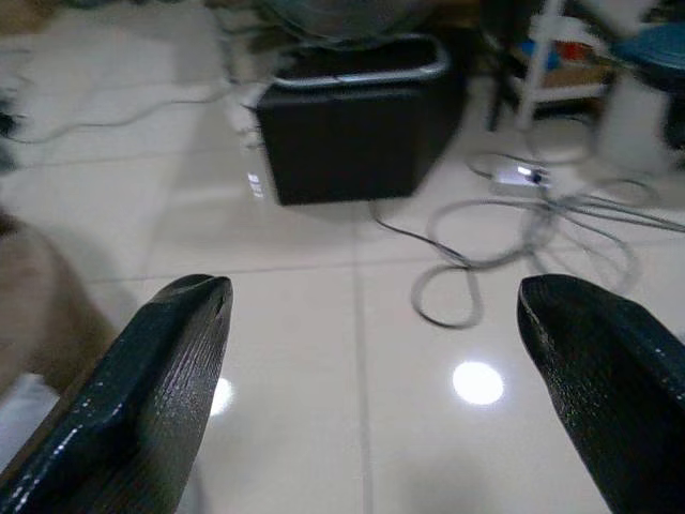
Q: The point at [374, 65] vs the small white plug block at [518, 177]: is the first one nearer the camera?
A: yes
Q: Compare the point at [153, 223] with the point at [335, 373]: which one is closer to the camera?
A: The point at [335, 373] is nearer.
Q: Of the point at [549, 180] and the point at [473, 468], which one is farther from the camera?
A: The point at [549, 180], I'd say.
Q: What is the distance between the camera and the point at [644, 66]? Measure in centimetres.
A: Estimated at 90.0 centimeters.
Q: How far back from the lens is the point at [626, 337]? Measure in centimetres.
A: Depth: 6.7 centimeters.
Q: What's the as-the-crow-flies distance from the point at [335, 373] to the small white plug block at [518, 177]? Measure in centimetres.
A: Looks like 65.1 centimeters.
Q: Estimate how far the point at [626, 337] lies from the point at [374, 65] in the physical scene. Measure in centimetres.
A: 95.1 centimeters or so.
